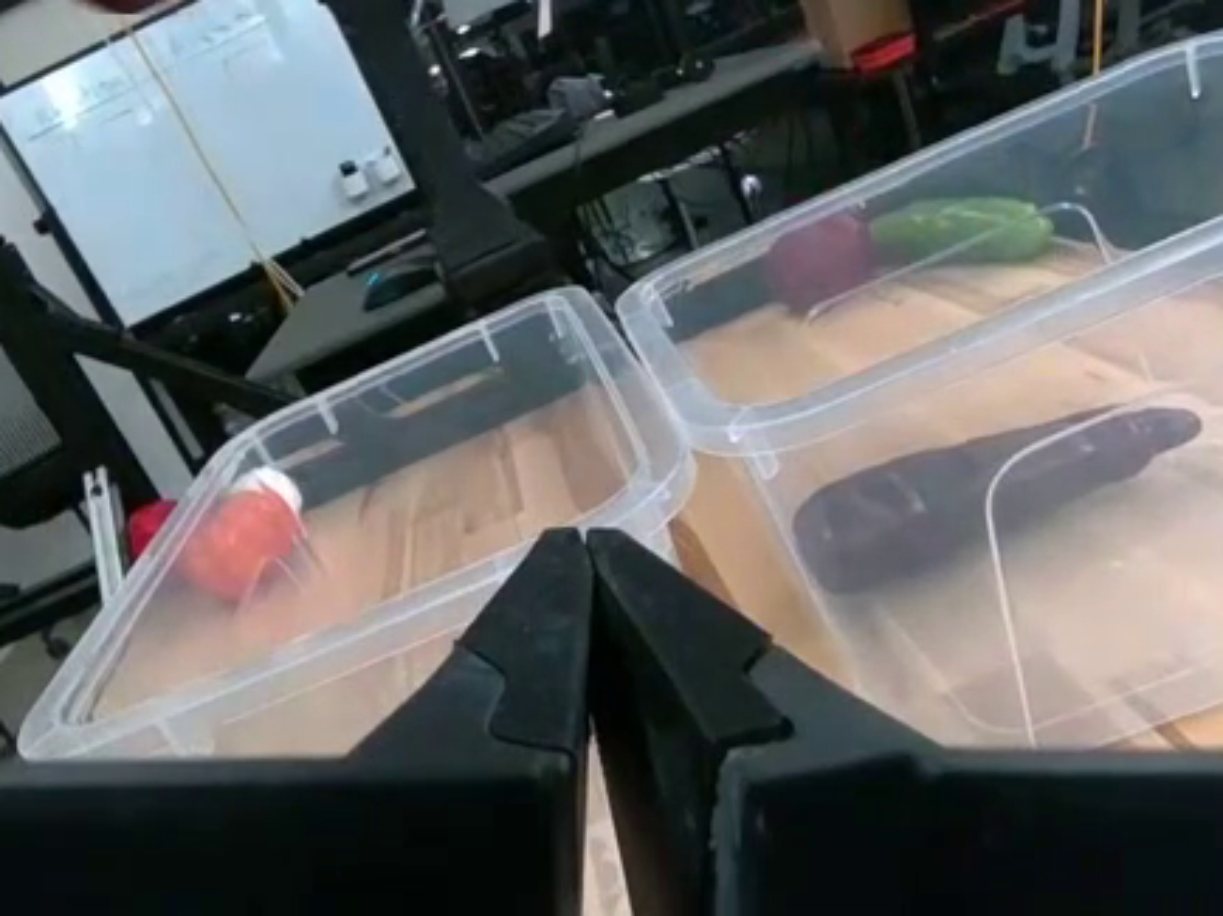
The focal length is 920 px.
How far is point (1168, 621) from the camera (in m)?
0.25
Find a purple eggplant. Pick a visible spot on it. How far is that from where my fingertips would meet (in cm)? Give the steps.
Where the fingertips would meet: pixel (601, 569), depth ≈ 10.9 cm
Purple eggplant: pixel (883, 525), depth ≈ 22.4 cm
Forward = object depth − fingertip depth = 22.4 − 10.9 = 11.5 cm
Right of the fingertips ≈ 8.0 cm
Down from the fingertips ≈ 0.9 cm
Total distance = √(forward² + right² + down²) = √(11.5² + 8.0² + 0.9²) = 14.0 cm
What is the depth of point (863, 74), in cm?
209.0
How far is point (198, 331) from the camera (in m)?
3.37
